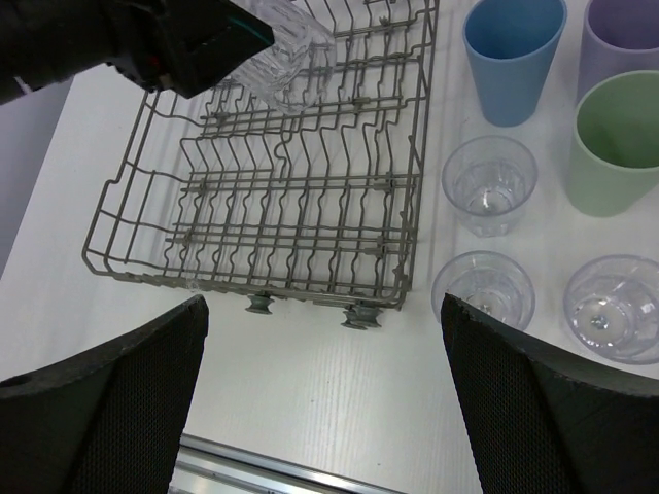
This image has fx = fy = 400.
Would the hand remain short of the light green cup at (621,182) following a 3 inches forward move along its axis? Write 1 for yes and 0 for no. 1
What's the depth of the blue cup at (511,35) in this frame in inches? Digits only. 16.3
Is the light green cup at (621,182) to your left, gripper-wise? Write 1 for yes and 0 for no. 0
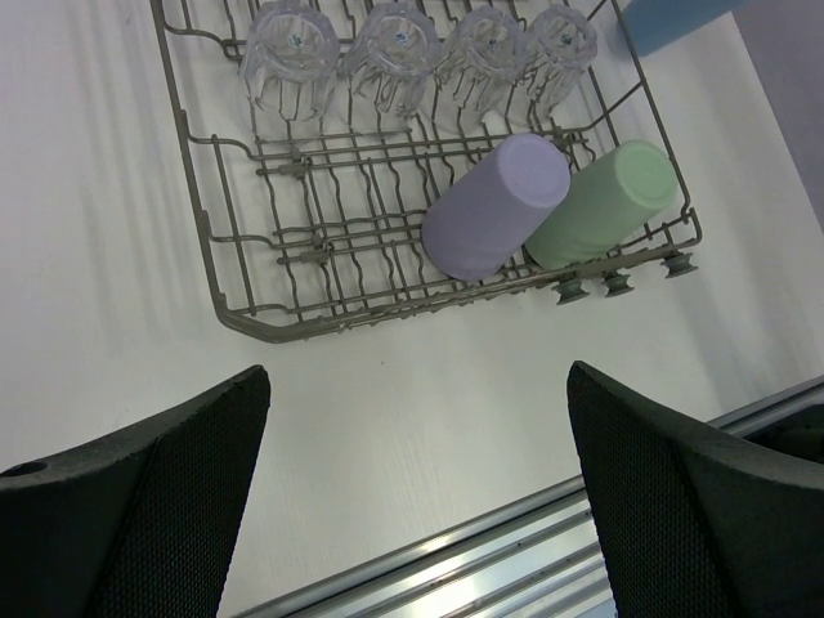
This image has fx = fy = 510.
Would the hand remain short of the light green plastic tumbler at (625,187) following a 5.1 inches forward move along its axis? Write 1 for yes and 0 for no. 1
What's the depth of the dish rack at (307,222) in this frame in inches? Digits only. 17.4
Is the dish rack at (307,222) to your left, gripper-wise? Write 1 for yes and 0 for no. 1
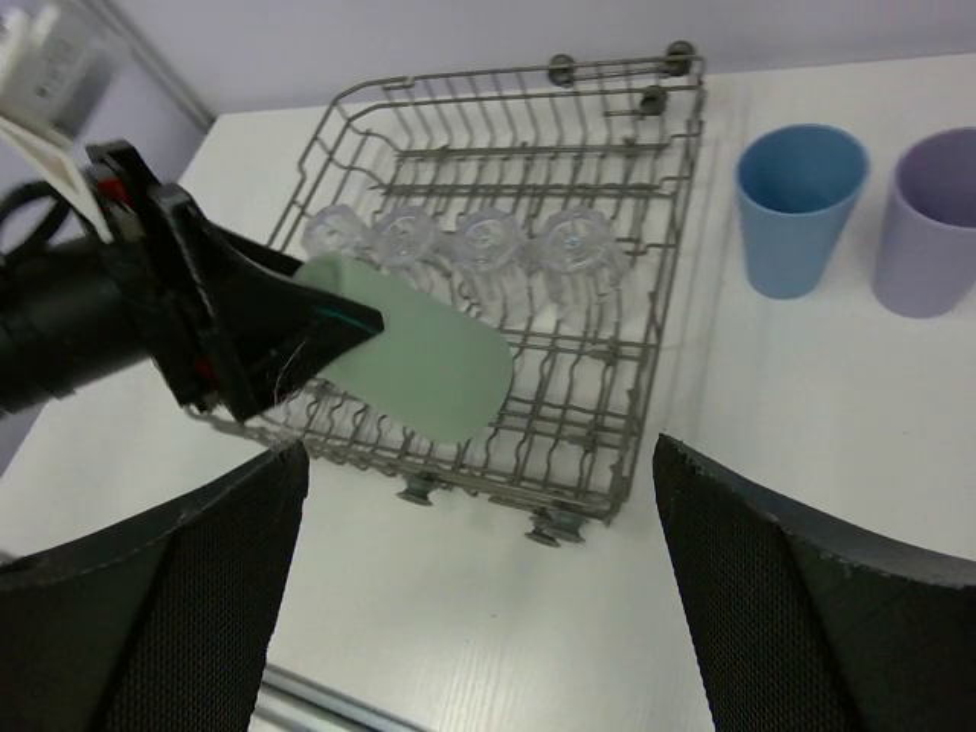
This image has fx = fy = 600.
Would the hand remain short of the blue cup at (801,176) following a 9 inches forward move along its axis? Write 1 for yes and 0 for no. 1
Is the blue cup at (801,176) to your left, gripper-wise? Write 1 for yes and 0 for no. 0
